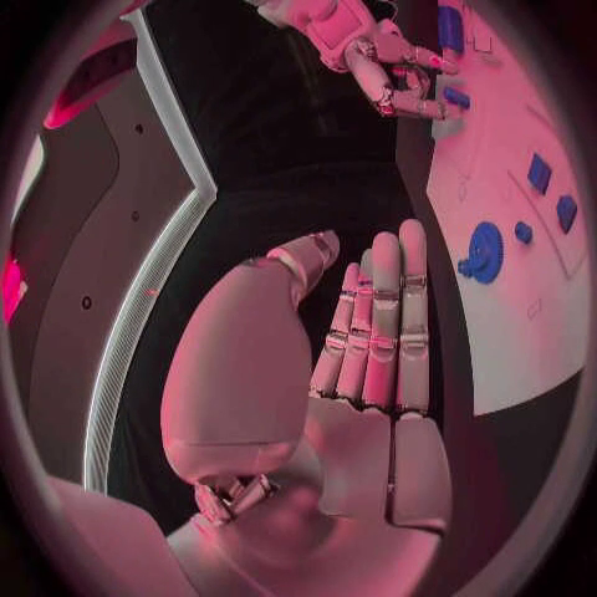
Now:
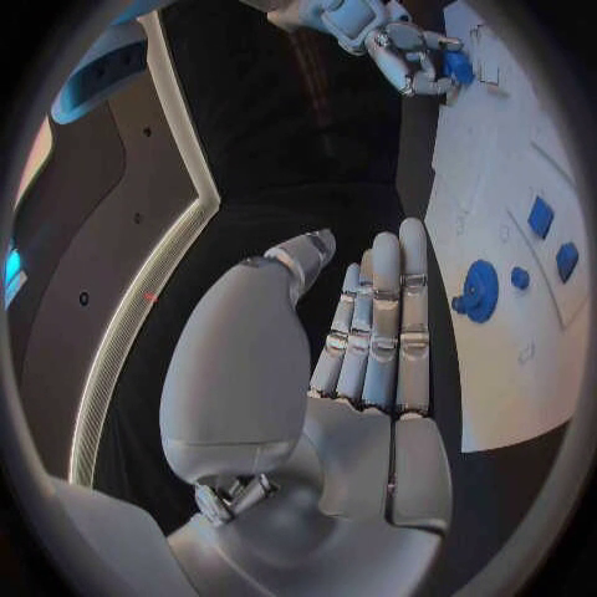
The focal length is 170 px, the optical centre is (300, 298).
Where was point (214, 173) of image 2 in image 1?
[210, 163]
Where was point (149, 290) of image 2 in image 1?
[152, 285]
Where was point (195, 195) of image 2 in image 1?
[192, 187]
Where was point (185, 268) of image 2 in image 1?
[186, 260]
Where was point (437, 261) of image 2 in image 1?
[440, 229]
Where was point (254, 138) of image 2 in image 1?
[249, 124]
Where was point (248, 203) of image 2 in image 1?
[245, 189]
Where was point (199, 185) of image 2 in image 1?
[195, 177]
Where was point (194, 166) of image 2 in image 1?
[189, 158]
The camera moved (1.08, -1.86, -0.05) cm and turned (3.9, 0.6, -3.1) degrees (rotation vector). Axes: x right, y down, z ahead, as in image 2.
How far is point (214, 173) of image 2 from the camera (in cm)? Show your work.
Match in image 1: (210, 163)
Lens distortion: too large to triangulate
Estimated depth ~ 141.5 cm
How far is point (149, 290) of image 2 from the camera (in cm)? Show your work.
Match in image 1: (152, 285)
Lens distortion: too large to triangulate
Estimated depth ~ 131.3 cm
